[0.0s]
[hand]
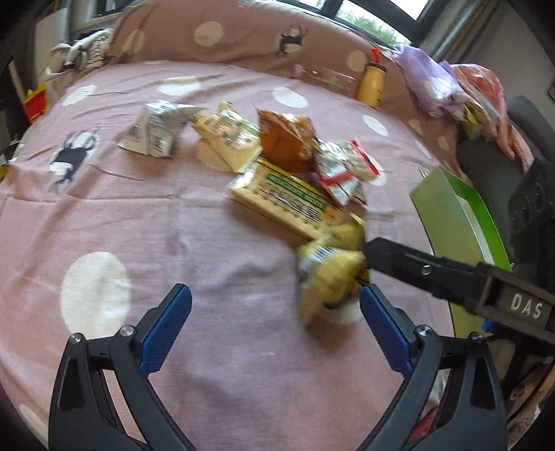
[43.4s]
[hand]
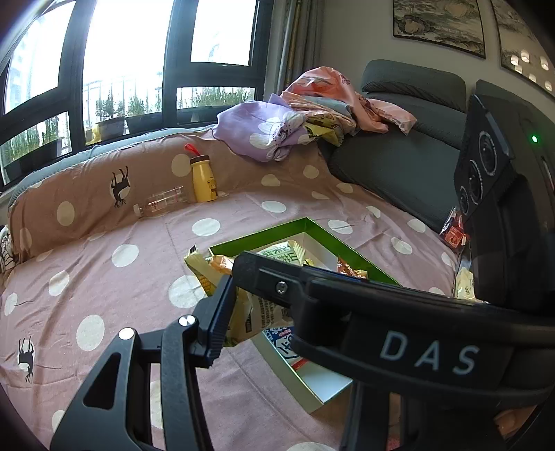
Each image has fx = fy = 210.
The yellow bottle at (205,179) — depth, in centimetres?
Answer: 58.5 cm
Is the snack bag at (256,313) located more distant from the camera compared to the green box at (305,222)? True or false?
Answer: false
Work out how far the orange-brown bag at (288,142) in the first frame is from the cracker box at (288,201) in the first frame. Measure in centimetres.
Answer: 5.4 cm
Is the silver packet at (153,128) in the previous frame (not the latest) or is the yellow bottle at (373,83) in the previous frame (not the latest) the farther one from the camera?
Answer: the yellow bottle
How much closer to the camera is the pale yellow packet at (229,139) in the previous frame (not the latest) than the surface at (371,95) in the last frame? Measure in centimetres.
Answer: 65.9 cm
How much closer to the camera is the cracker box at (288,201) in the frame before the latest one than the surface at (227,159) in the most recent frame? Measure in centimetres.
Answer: 45.2 cm
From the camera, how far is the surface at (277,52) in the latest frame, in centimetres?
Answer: 108.5 cm
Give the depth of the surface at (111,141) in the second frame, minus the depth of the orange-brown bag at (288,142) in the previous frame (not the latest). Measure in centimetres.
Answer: 69.3 cm
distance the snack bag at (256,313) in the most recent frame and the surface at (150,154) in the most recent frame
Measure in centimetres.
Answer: 60.8 cm
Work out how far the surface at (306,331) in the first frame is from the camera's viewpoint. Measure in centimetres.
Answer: 14.5 cm
